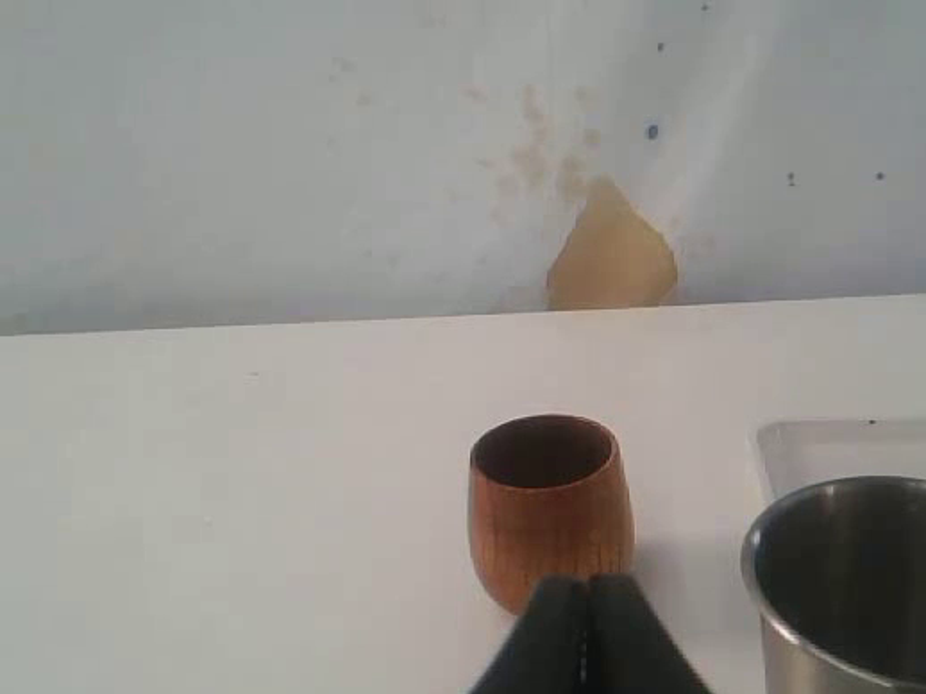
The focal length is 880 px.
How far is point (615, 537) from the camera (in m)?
0.380
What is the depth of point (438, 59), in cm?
62.0
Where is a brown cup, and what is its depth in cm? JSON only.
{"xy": [549, 508], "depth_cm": 35.4}
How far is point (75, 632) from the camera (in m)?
0.416
